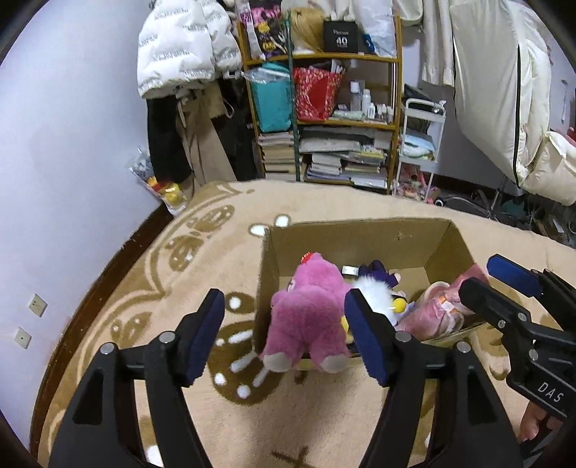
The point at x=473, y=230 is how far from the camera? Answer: 0.359 m
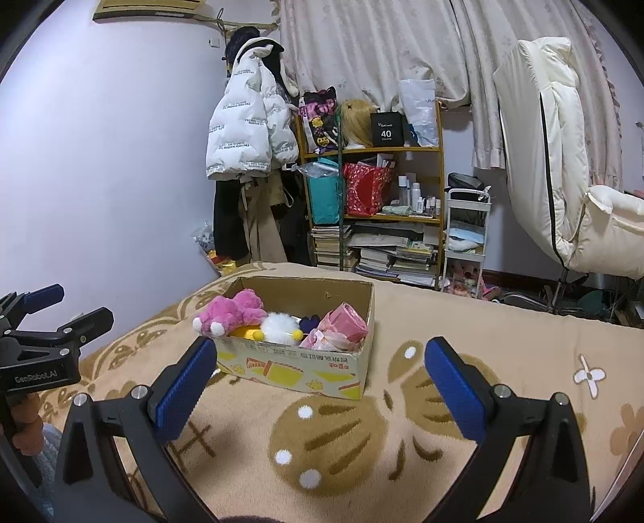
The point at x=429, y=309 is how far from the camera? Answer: 0.475 m
